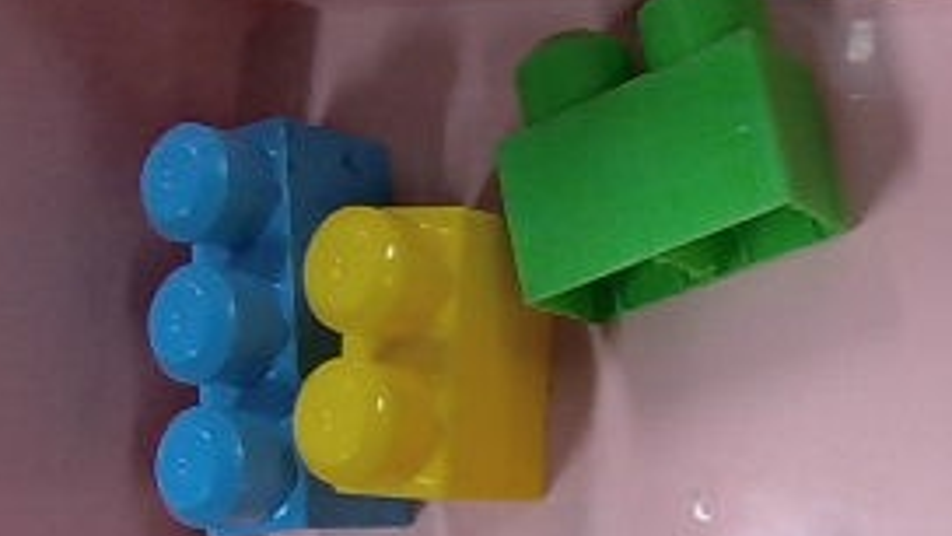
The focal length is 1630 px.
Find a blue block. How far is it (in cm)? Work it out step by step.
Location: (243, 194)
Edge pixels: (258, 125), (287, 530)
Apparent size = sqrt((287 - 258)^2 + (530 - 125)^2) = 406 px
True size: about 9.3 cm
Distance = focal length * true size / apparent size = 1630 * 9.3 / 406 = 37.3 cm
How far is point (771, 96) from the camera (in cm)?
32.0
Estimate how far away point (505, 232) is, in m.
0.356
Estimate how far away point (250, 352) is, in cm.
35.5
